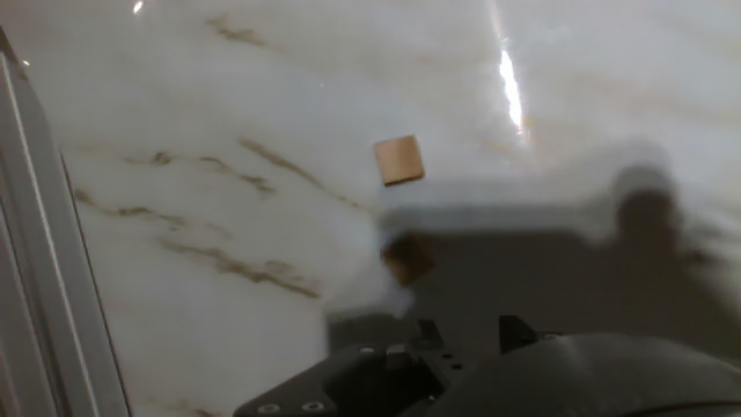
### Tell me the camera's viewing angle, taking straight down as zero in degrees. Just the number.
11

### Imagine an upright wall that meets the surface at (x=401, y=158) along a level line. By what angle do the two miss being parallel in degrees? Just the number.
88

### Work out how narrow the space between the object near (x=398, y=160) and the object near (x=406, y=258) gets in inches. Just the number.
1.0

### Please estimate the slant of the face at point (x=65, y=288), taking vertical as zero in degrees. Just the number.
88

